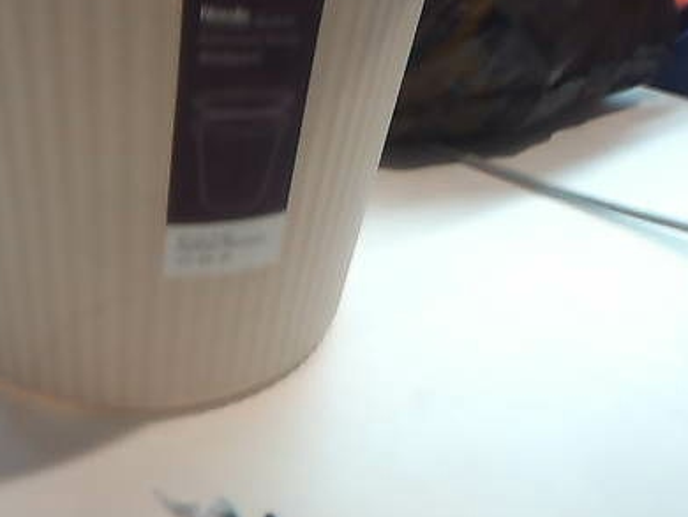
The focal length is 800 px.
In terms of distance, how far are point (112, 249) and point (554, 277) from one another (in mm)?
274

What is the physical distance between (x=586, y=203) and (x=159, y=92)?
37.3cm

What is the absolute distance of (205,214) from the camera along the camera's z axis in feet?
0.869

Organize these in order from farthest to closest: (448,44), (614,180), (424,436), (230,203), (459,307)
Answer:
1. (614,180)
2. (448,44)
3. (459,307)
4. (424,436)
5. (230,203)

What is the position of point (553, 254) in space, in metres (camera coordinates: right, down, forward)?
(0.123, -0.002, 0.477)

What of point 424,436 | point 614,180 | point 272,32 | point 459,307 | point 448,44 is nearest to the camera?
point 272,32

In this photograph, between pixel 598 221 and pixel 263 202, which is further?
pixel 598 221

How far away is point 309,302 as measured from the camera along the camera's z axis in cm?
33.6

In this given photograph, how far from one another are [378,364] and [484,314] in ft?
0.245

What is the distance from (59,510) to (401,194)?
29.7 centimetres

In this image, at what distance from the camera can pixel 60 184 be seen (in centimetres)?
25.0

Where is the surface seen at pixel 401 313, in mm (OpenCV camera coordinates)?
(29, 28, 409)

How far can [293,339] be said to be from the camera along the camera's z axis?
34.2 centimetres

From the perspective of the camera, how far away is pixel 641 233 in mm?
515

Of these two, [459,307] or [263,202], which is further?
[459,307]

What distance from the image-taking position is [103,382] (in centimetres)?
30.9

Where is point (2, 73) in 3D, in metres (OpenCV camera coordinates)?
(-0.099, -0.054, 0.229)

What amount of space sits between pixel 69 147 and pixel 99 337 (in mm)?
82

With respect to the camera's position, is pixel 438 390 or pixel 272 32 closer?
pixel 272 32

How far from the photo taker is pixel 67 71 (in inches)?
8.87

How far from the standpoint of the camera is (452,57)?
496mm

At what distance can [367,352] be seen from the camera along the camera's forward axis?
38.0 centimetres

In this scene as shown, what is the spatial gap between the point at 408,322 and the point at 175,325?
5.70 inches
